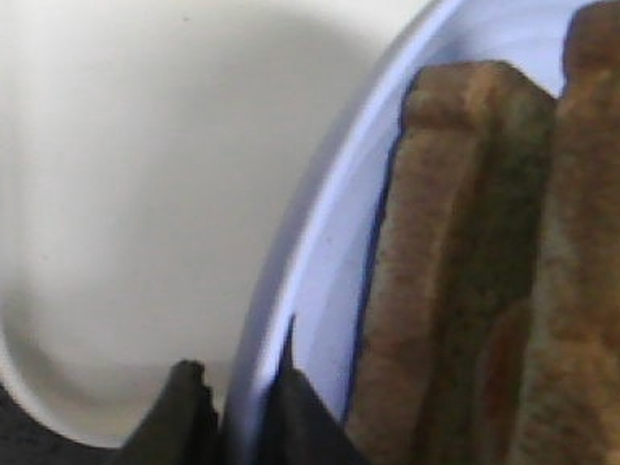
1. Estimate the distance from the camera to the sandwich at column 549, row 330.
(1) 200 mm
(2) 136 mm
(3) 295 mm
2
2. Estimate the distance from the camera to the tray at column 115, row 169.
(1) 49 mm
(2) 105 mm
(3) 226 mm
3
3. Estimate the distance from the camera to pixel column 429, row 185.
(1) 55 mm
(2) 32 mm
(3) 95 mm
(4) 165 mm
4
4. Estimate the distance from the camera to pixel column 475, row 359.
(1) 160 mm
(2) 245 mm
1
